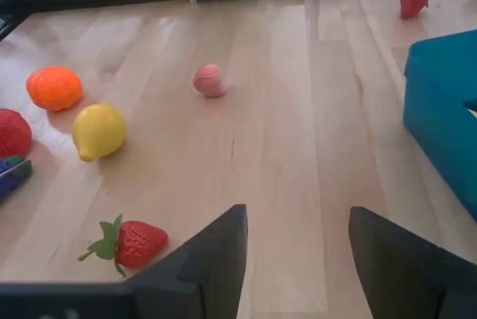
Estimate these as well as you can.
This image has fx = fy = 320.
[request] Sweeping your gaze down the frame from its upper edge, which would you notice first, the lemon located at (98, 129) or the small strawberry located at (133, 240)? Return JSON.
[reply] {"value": "the lemon"}
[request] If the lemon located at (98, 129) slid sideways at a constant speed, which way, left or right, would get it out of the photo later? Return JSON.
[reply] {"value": "right"}
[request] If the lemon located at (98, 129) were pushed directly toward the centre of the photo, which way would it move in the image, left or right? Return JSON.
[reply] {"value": "right"}
